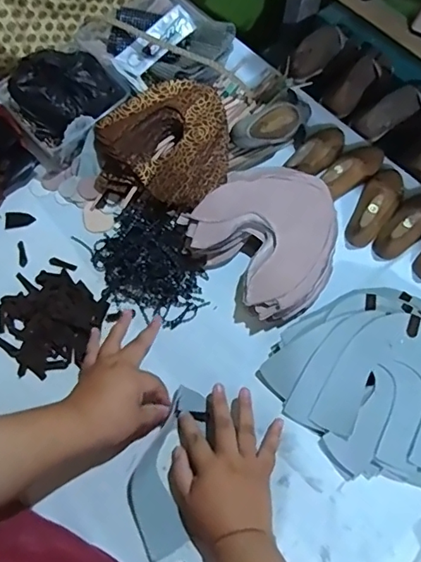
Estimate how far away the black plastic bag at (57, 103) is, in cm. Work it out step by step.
Edges: (22, 117), (100, 63)
Physical size ~ 14.1 cm
Apparent size = sqrt((100 - 22)**2 + (117 - 63)**2) = 95 px
Focal length ~ 490 px
Distance from the camera = focal length * physical size / apparent size = 490 * 14.1 / 95 = 72.7 cm
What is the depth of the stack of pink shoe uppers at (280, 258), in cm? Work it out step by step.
Edges: (276, 166), (275, 325)
Physical size ~ 21.5 cm
Apparent size = sqrt((276 - 275)**2 + (325 - 166)**2) = 159 px
Distance from the camera = focal length * physical size / apparent size = 490 * 21.5 / 159 = 66.3 cm
